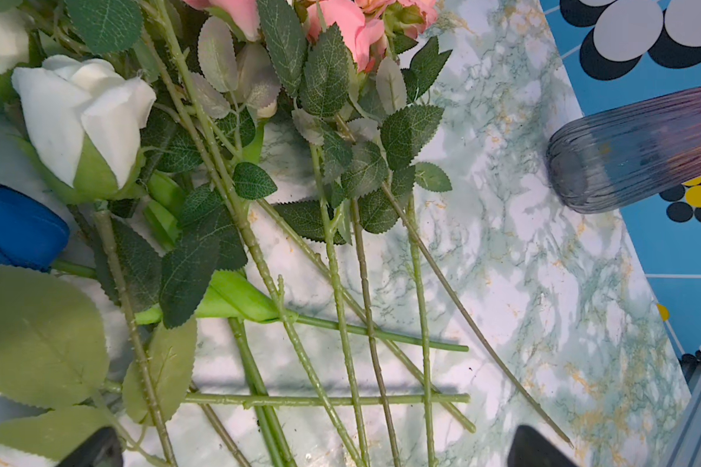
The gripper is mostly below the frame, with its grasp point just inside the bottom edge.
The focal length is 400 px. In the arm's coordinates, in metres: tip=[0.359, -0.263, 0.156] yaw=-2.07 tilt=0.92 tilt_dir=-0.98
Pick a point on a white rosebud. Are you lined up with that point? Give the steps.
White rosebud: pixel (78, 98)
Where the gripper would land, going straight down: (175, 402)
Error right in the image ~ -0.063 m
Error up in the image ~ 0.116 m
Image right, in the arm's axes = (cos(yaw), sin(yaw)) = (cos(-2.07), sin(-2.07)) = (-0.479, -0.878)
Image up, in the arm's axes = (-sin(yaw), cos(yaw)) = (0.878, -0.479)
Move = error right * image right + error up * image up = -0.063 * (-0.479, -0.878) + 0.116 * (0.878, -0.479) = (0.132, 0.000) m
Goal = tip + move = (0.359, -0.263) + (0.132, 0.000) = (0.491, -0.263) m
Length of the move = sqrt(0.132**2 + 0.000**2) = 0.132 m
Lined up (within 0.02 m)? 0.132 >= 0.02, so no
